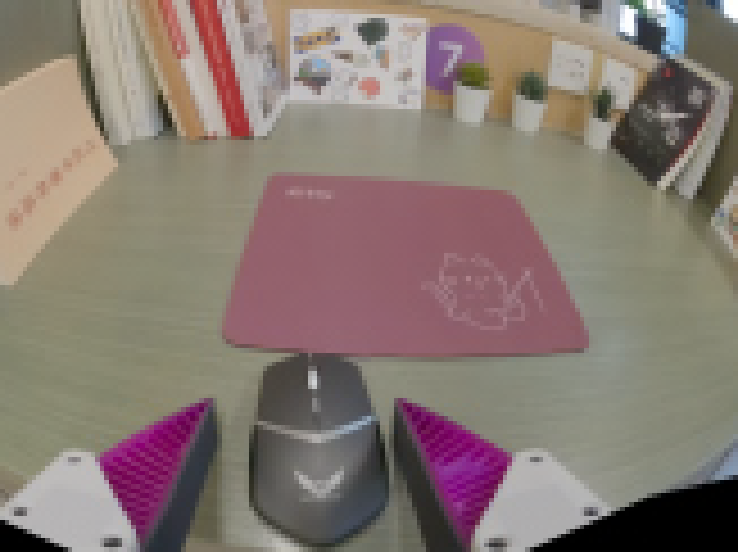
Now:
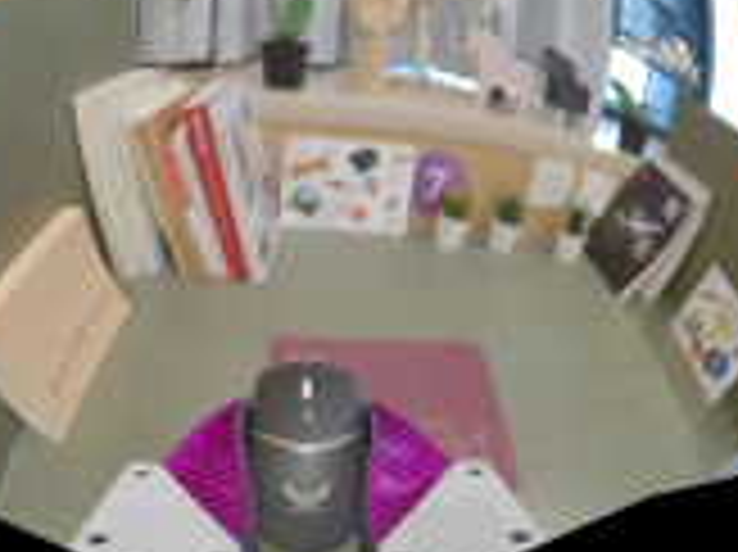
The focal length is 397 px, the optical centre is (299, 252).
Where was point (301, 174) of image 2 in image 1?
[307, 47]
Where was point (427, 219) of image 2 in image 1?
[445, 97]
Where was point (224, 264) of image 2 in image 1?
[222, 117]
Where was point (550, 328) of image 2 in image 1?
[588, 194]
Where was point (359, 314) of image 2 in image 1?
[372, 162]
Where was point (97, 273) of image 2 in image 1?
[84, 123]
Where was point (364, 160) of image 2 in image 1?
[373, 32]
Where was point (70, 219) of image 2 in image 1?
[59, 64]
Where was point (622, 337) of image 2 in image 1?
[665, 219]
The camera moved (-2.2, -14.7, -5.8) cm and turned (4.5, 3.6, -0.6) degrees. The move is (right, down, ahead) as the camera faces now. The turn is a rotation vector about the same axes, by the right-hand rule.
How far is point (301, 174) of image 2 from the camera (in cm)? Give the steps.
Same point in image 1: (307, 47)
Lens distortion: too large to triangulate
Depth by eye ≈ 63.9 cm
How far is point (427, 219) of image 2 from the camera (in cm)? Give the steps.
Same point in image 1: (445, 97)
Lens distortion: too large to triangulate
Depth by eye ≈ 67.3 cm
